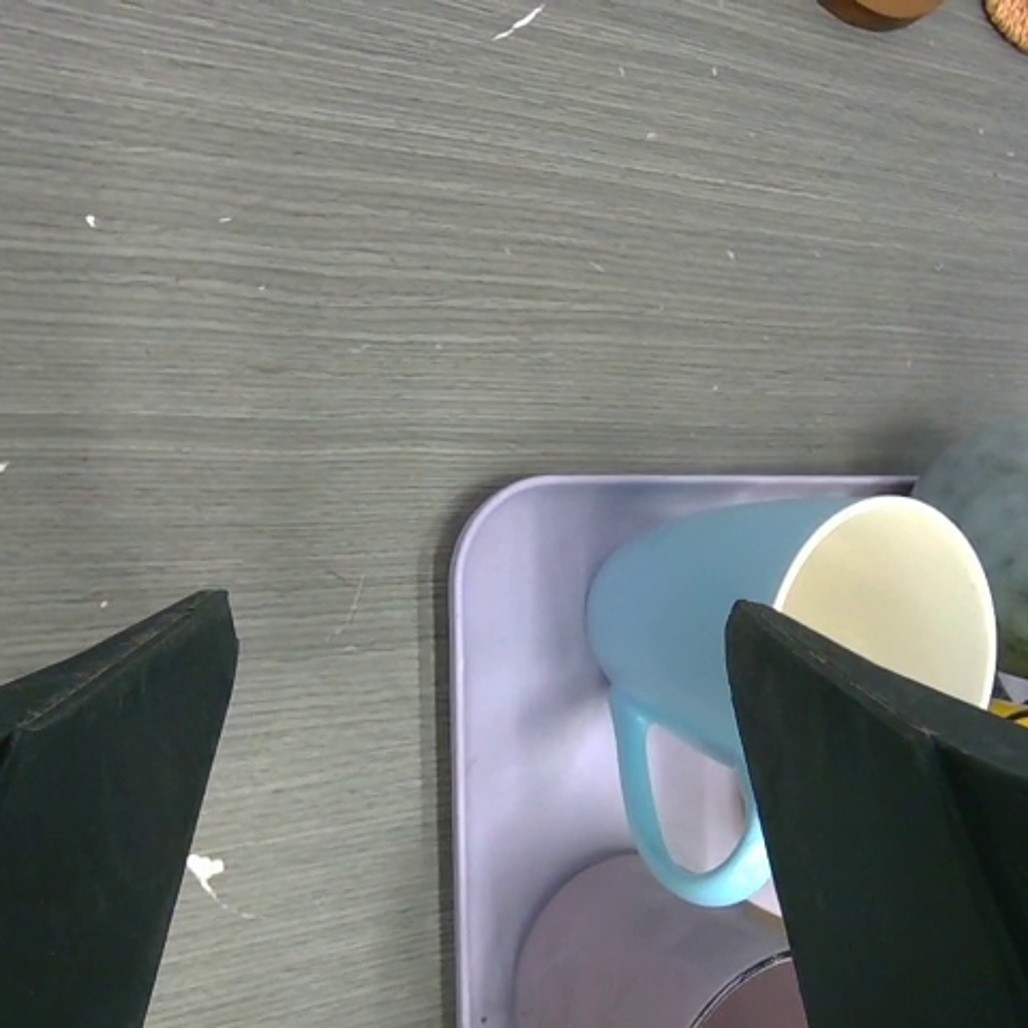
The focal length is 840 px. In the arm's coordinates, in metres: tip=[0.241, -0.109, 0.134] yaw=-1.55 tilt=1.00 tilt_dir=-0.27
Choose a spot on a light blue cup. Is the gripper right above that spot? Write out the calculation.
Light blue cup: at (879, 572)
Where the gripper would land: (320, 592)
Error right in the picture: about 0.140 m
Error up in the picture: about 0.008 m
Picture right, in the arm's axes = (cos(yaw), sin(yaw)) = (cos(-1.55), sin(-1.55)) = (0.021, -1.000)
Picture up, in the arm's axes = (-sin(yaw), cos(yaw)) = (1.000, 0.021)
Move = error right * picture right + error up * picture up = 0.140 * (0.021, -1.000) + 0.008 * (1.000, 0.021) = (0.011, -0.140) m
Goal = tip + move = (0.241, -0.109) + (0.011, -0.140) = (0.252, -0.249) m
Length of the move = sqrt(0.011^2 + (-0.140)^2) = 0.140 m
Lined up (within 0.02 m)? 0.140 >= 0.02, so no
